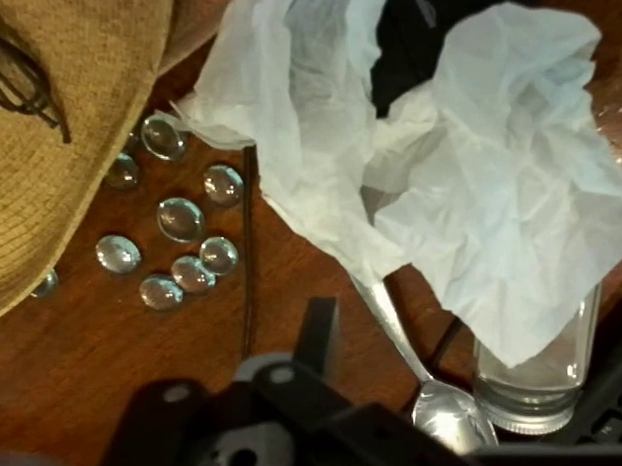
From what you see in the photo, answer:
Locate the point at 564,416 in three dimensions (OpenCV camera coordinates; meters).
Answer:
(0.099, 0.072, 0.217)

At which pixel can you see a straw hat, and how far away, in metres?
[10,205], 0.262 metres

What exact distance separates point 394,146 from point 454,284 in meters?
0.055

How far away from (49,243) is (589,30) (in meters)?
0.214

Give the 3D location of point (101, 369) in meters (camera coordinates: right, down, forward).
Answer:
(-0.109, 0.073, 0.323)

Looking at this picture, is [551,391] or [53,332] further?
[53,332]

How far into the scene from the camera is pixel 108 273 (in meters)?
0.291

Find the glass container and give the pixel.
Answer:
[541, 366]

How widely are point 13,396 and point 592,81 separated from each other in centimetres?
33.8

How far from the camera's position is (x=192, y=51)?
0.740ft

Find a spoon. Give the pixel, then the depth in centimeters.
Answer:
[455, 416], 26.8 centimeters

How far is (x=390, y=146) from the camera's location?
21.0 cm

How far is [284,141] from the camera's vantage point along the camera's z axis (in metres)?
0.198

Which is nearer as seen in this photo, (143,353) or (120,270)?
(120,270)

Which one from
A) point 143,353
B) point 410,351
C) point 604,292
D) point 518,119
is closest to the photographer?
point 518,119

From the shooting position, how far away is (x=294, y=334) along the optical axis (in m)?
0.284

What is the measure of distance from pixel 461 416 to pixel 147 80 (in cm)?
19.6

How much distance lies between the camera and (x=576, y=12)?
0.196 meters

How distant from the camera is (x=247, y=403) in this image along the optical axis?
114mm

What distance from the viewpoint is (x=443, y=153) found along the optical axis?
189 millimetres
